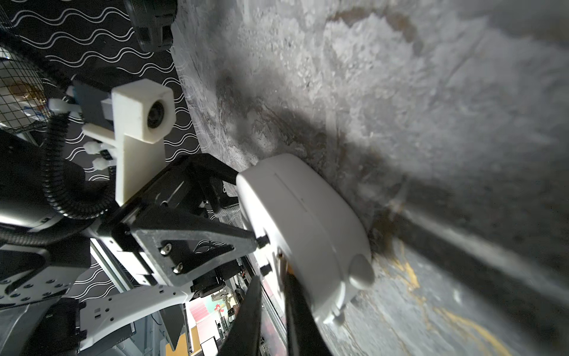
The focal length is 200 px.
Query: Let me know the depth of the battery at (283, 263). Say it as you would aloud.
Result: Four inches
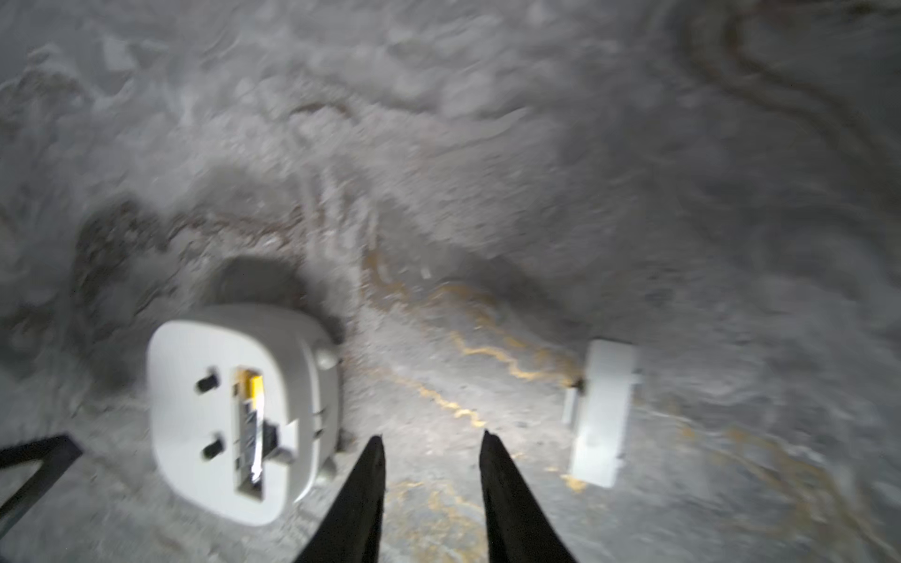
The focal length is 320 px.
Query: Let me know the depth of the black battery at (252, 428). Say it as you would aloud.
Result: Six inches
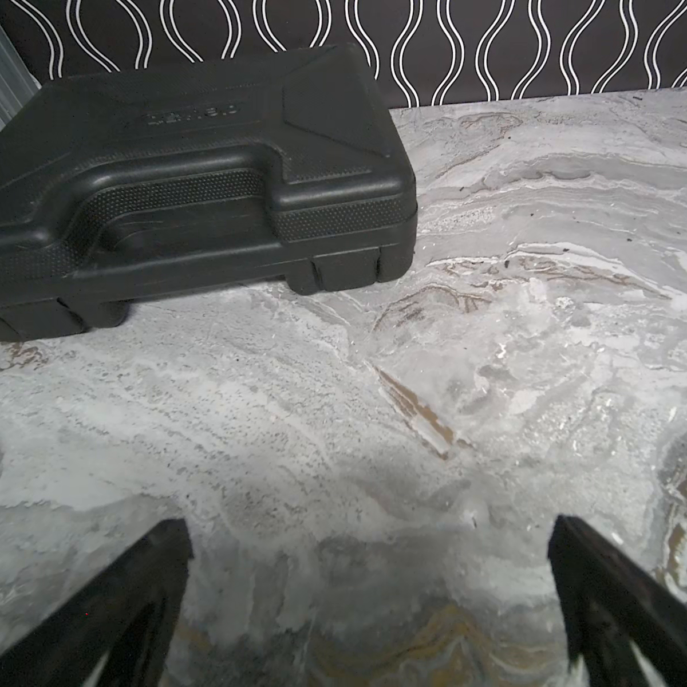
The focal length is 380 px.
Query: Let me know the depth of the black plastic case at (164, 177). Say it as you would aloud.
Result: Eight inches
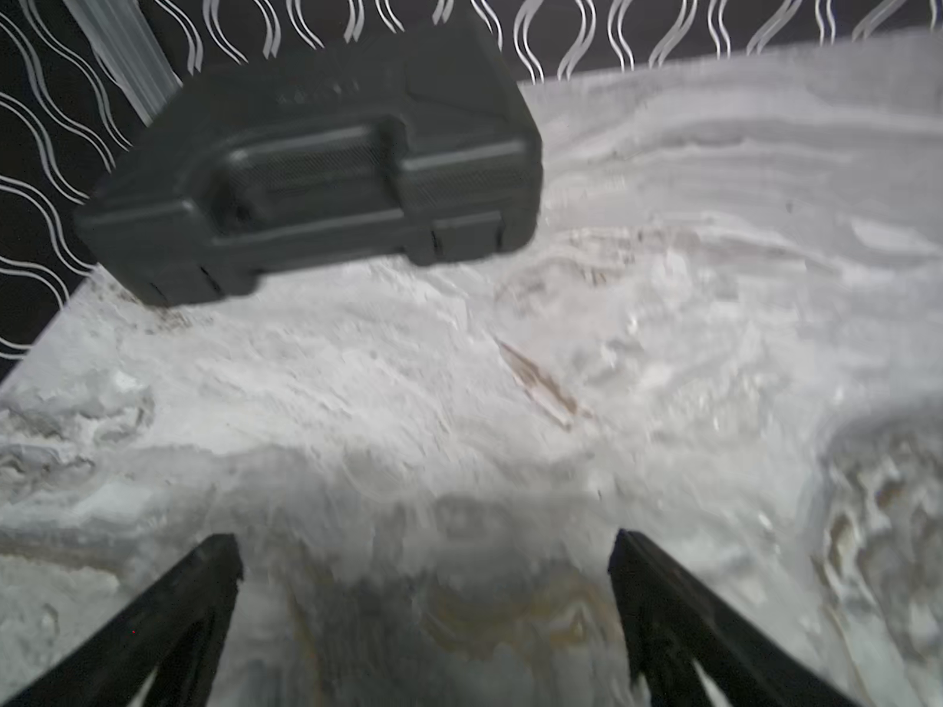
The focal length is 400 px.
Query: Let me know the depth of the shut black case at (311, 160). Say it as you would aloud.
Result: Eight inches
